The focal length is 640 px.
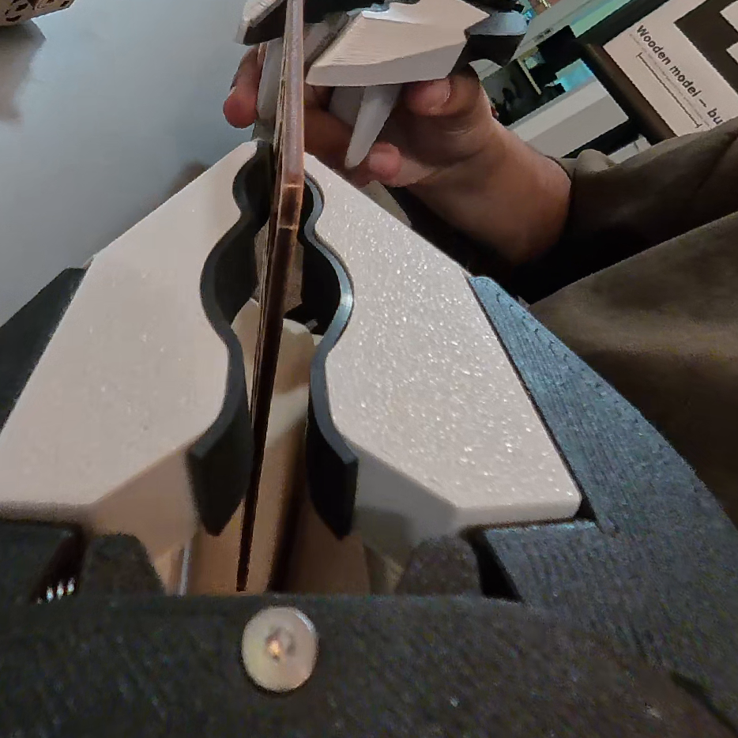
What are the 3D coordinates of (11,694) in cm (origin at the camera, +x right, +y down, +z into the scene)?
(-2.7, 2.3, 5.2)

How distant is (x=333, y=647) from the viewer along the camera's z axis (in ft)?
0.189

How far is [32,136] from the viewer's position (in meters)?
0.166

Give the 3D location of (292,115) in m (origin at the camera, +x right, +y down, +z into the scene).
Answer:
(-0.015, -0.048, 0.112)

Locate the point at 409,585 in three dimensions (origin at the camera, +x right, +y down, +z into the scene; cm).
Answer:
(0.3, 1.8, 6.5)

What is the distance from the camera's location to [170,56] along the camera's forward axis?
0.820 feet

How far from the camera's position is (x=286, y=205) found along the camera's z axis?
0.107m

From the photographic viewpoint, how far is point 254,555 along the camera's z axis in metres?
0.191

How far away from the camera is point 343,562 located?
0.734 feet

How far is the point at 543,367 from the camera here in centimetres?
8.6

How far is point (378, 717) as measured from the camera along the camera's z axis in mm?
54

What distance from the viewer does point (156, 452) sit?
71 millimetres
